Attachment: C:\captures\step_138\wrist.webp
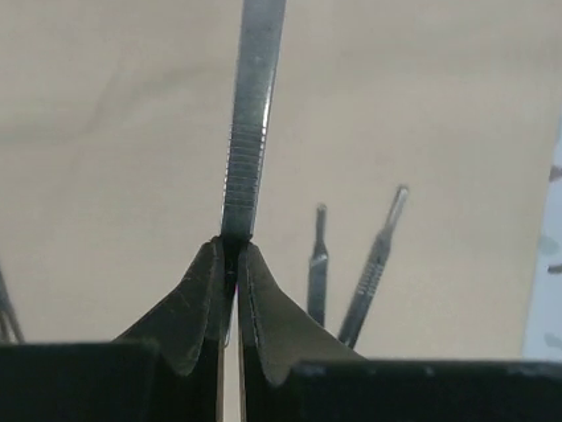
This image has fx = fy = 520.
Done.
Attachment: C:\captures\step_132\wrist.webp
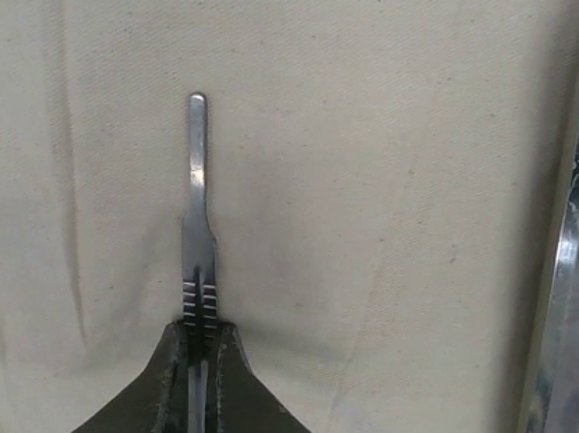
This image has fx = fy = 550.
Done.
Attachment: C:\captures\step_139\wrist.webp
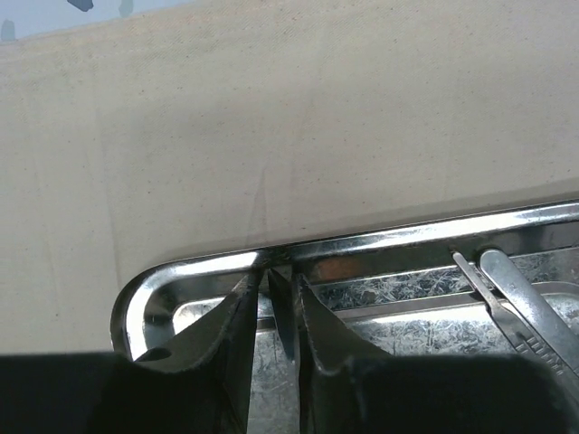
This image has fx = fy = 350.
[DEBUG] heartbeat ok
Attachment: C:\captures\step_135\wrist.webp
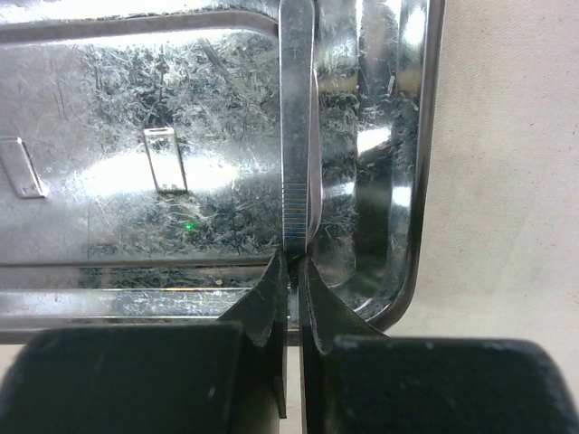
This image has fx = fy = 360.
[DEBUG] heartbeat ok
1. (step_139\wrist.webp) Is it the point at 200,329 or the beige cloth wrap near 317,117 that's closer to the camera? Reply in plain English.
It looks like the point at 200,329 is nearer.
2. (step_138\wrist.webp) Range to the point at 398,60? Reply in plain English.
Its depth is about 23.9 cm.
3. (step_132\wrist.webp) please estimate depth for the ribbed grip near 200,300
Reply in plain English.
The ribbed grip near 200,300 sits about 14.0 cm away.
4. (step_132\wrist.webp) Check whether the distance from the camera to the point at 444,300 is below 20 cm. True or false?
True
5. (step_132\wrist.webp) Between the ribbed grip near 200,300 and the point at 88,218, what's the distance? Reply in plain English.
3.5 cm or so.
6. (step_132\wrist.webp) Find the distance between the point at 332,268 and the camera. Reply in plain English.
About 13.9 cm from the camera.
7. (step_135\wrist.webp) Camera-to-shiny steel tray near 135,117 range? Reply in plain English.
That's 12.6 cm.
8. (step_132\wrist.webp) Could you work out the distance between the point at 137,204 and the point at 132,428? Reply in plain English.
Around 6.6 cm, point to point.
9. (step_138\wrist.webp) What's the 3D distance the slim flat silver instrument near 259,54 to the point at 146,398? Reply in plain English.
About 9.6 cm apart.
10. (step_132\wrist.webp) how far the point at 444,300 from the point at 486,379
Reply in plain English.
It comes to 2.8 cm.
